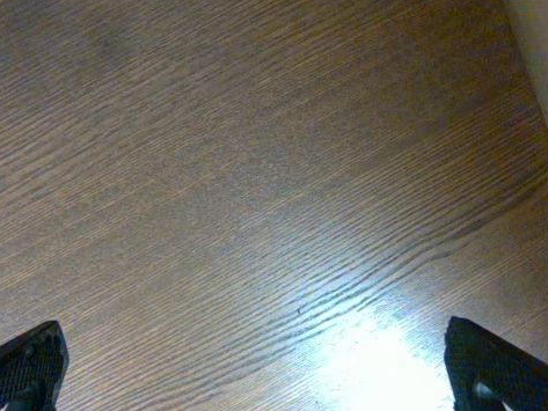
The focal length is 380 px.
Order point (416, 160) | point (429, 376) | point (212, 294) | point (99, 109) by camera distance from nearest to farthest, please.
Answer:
point (99, 109)
point (212, 294)
point (416, 160)
point (429, 376)

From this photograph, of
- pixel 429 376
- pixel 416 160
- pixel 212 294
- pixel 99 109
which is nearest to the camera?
pixel 99 109

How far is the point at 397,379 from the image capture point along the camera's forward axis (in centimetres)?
28.5

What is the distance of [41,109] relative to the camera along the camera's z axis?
0.21 meters

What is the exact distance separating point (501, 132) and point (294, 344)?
0.21 metres

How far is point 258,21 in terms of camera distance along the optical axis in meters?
0.23

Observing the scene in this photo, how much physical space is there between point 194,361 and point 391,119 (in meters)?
0.21

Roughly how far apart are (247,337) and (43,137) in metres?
0.18

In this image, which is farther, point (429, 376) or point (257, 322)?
point (429, 376)

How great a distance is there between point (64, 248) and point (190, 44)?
147 mm

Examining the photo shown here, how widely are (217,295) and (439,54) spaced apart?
0.22 metres

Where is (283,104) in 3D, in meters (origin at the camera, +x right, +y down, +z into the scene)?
(0.005, -0.064, 0.241)

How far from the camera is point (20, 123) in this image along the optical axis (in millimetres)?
208

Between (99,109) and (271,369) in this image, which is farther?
(271,369)

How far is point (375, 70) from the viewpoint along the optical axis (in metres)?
0.25

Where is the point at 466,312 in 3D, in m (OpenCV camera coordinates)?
(0.143, 0.080, 0.291)

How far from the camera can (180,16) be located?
0.22m

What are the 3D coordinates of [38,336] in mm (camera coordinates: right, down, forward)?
(-53, 30, 81)

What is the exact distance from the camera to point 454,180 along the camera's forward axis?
275 mm

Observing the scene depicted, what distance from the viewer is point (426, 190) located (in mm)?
271

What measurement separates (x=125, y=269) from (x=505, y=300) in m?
0.28

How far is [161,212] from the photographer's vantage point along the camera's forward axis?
0.761ft

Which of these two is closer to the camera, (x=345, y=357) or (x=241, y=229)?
(x=241, y=229)
